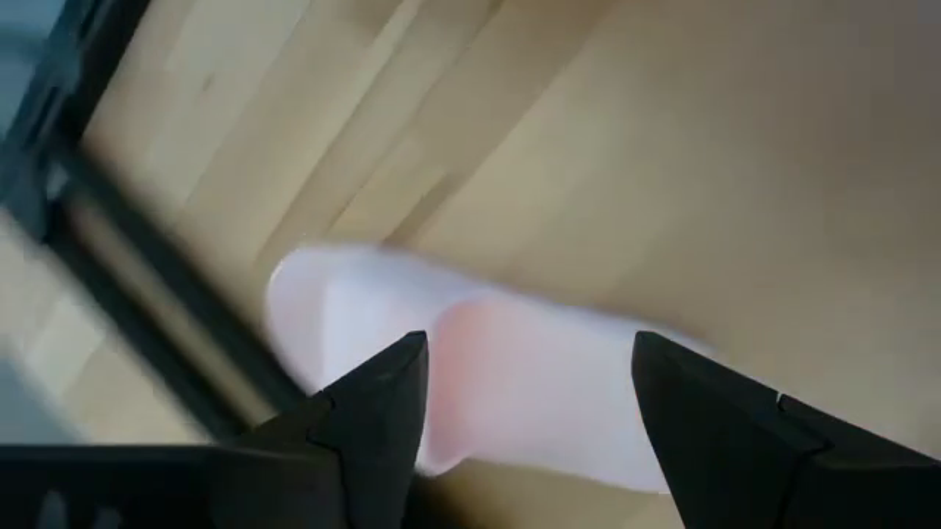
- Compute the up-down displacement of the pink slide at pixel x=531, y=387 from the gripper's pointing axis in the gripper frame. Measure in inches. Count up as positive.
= -3.6
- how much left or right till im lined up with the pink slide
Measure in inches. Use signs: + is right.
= 0.8
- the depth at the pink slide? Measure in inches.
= 10.0
